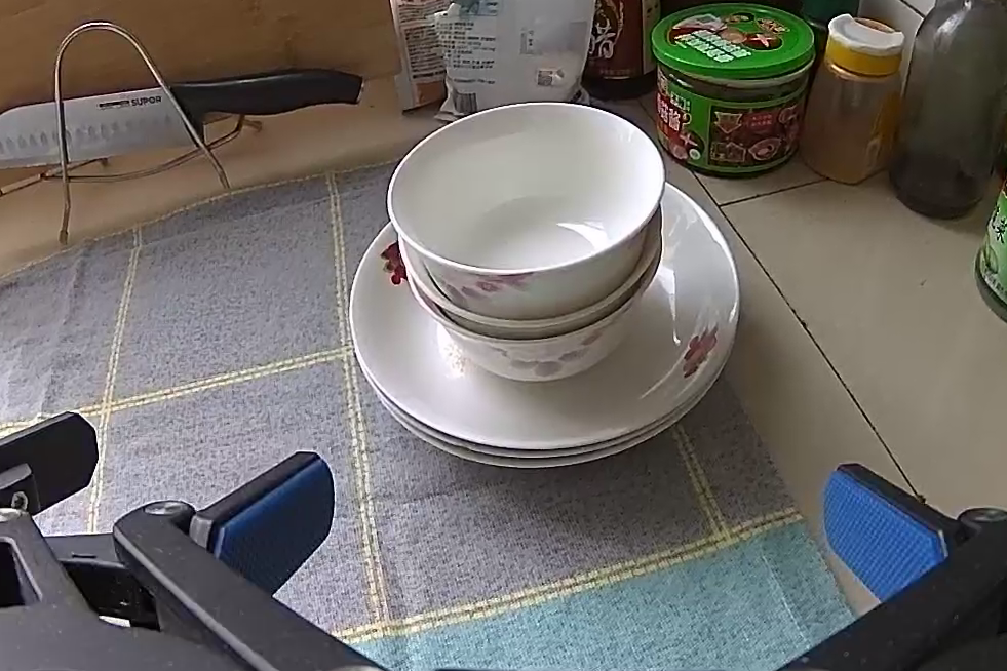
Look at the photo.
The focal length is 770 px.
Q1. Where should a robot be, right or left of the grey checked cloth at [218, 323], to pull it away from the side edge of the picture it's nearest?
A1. Right.

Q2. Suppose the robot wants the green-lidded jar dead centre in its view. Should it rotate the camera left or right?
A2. Right.

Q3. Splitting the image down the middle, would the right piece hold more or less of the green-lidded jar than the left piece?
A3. More.

